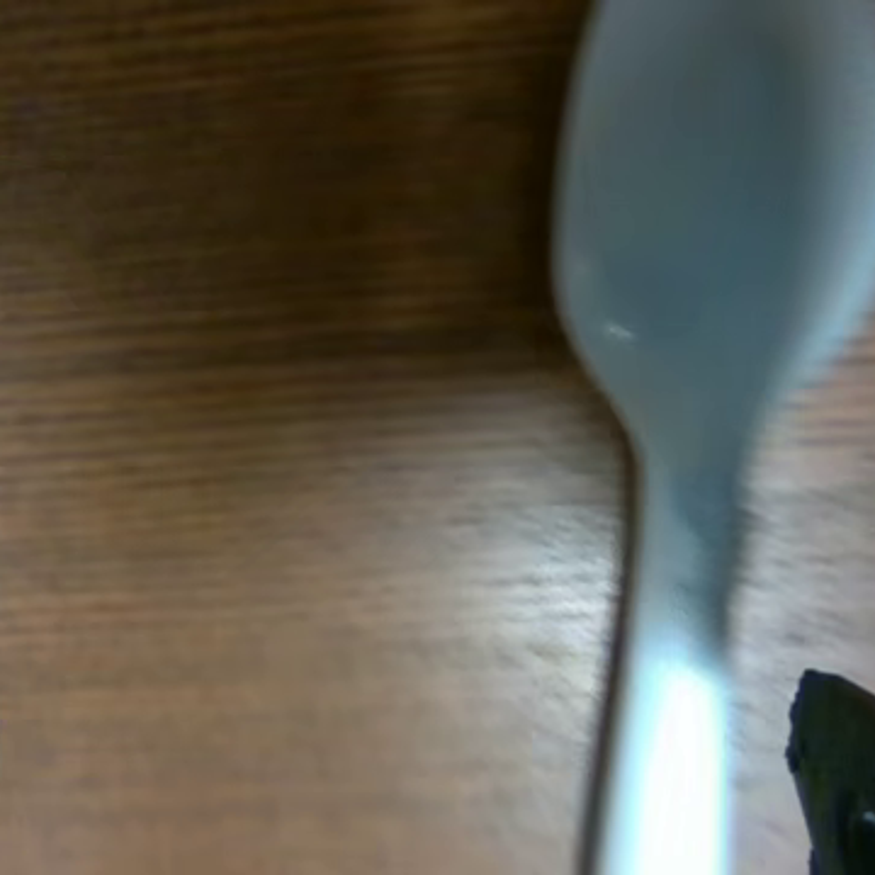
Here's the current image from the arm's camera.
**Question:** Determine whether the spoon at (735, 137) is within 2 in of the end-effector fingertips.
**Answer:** No.

